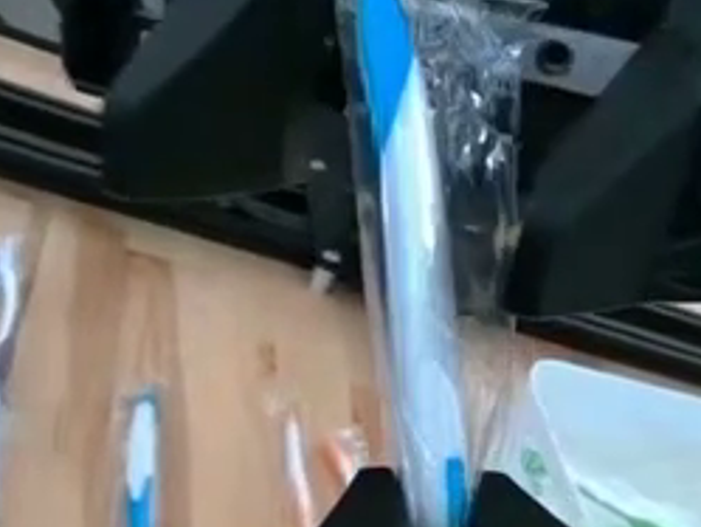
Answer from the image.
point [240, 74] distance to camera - 0.127 m
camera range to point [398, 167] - 0.104 m
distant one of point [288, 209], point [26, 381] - point [288, 209]
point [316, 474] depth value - 0.441 m
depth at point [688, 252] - 0.139 m
